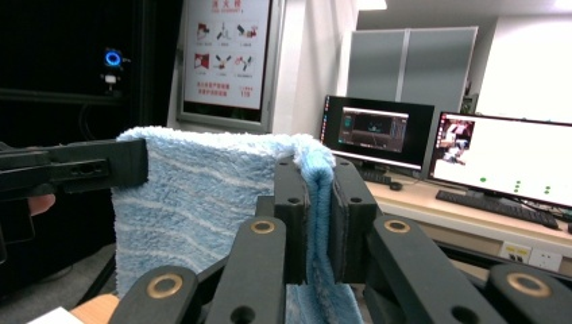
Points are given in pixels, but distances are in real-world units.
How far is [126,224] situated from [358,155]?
1689mm

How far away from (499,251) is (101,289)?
1916 mm

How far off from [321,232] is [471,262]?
1022 mm

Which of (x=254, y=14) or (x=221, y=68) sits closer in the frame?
(x=254, y=14)

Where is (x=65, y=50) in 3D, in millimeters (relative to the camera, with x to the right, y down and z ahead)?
(-942, -475, 1244)

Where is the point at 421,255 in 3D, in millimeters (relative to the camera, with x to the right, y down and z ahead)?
(27, 19, 58)

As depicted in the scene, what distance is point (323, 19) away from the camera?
155.4 centimetres

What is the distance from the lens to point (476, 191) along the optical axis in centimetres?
145.5

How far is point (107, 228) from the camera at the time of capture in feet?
5.850

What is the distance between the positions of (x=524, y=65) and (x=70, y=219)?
11.494 ft

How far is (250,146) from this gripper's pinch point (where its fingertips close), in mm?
34

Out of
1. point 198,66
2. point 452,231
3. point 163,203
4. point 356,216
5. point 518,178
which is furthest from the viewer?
point 198,66

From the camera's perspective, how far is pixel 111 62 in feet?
4.538

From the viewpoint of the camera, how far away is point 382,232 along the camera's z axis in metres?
0.066

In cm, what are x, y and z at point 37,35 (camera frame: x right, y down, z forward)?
(-98.2, -49.7, 115.1)

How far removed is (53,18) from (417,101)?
185.0 centimetres

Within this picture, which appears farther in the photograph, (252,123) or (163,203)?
(252,123)

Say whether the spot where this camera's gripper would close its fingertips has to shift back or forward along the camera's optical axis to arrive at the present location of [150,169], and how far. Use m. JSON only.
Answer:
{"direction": "forward", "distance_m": 0.051}

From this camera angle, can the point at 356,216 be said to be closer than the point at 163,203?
Yes

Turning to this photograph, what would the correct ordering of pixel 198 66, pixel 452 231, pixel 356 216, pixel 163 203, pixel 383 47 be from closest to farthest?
pixel 356 216, pixel 163 203, pixel 452 231, pixel 198 66, pixel 383 47

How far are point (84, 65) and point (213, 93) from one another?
59.7cm

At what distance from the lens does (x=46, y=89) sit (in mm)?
1215

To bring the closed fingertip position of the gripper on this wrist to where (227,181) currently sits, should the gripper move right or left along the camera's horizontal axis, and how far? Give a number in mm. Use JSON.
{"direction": "left", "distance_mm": 36}

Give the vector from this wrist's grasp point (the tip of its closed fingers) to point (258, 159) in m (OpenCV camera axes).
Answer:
(-0.020, -0.007, 0.010)

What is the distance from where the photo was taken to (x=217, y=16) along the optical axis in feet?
4.985

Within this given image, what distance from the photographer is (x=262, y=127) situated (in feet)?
4.918

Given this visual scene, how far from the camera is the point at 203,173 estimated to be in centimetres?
14.9
